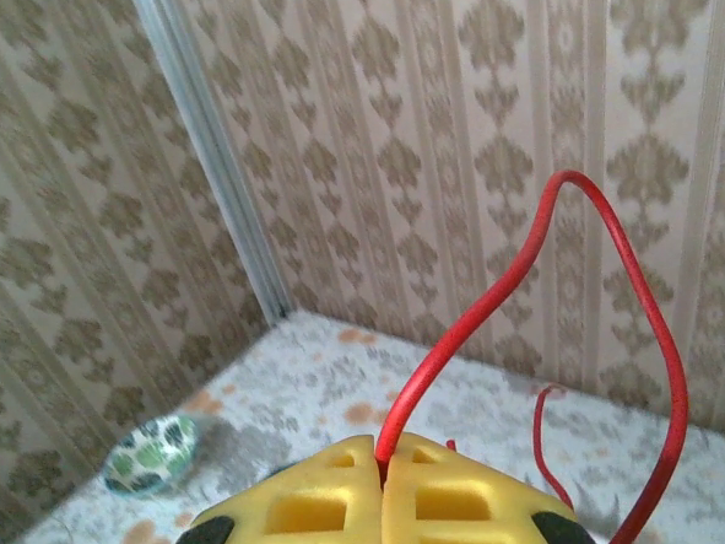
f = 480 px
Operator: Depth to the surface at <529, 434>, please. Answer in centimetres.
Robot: about 56.5 centimetres
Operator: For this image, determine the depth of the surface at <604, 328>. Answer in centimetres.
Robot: about 54.9 centimetres
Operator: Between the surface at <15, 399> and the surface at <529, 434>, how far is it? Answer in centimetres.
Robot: about 68.0 centimetres
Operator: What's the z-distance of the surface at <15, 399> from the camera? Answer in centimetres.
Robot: about 65.6 centimetres
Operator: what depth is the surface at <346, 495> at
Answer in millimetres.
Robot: about 69 millimetres
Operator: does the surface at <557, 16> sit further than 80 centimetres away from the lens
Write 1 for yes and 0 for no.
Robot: 0
